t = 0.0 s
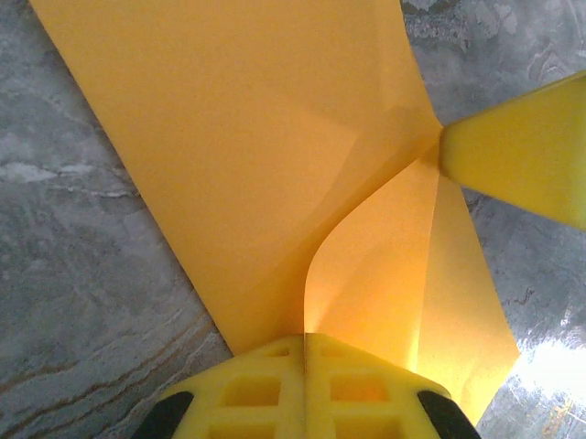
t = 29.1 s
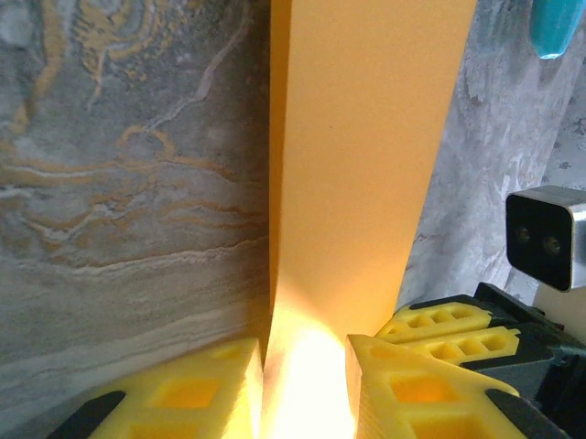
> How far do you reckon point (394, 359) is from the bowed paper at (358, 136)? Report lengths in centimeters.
5.9 centimetres
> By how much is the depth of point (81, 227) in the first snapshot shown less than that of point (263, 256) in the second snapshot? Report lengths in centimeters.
2.3 centimetres
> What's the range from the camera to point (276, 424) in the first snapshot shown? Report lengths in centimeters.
5.6 centimetres
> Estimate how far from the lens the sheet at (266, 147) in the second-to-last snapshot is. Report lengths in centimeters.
9.0 centimetres
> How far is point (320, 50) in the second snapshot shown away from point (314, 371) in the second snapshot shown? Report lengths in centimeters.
10.8 centimetres
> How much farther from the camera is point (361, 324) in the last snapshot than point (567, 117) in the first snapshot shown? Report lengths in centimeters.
7.6 centimetres
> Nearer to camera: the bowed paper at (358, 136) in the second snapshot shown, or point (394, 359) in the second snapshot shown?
Point (394, 359) in the second snapshot shown
